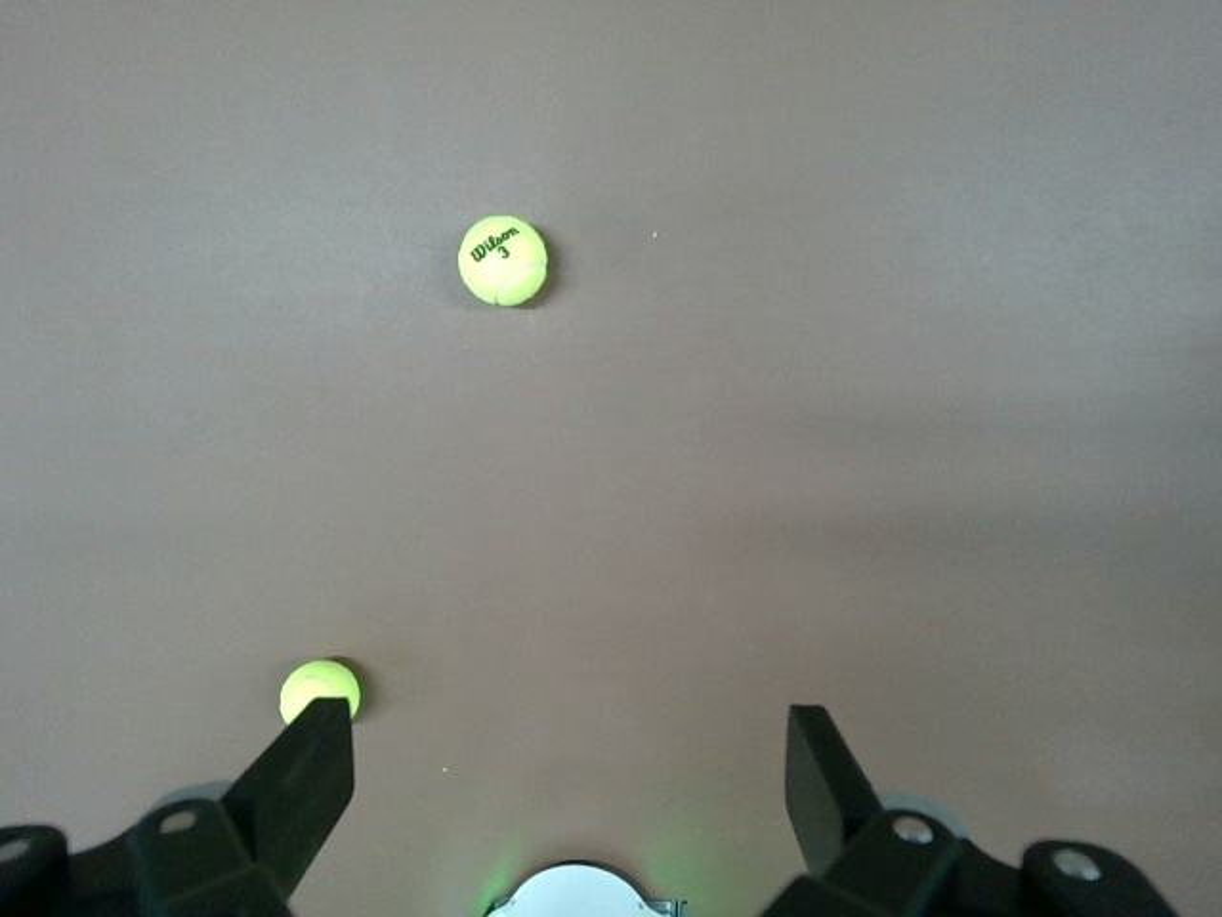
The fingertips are 0.487 metres off the floor.
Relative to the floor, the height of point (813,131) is 0.000 metres.
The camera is 0.636 metres above the floor.
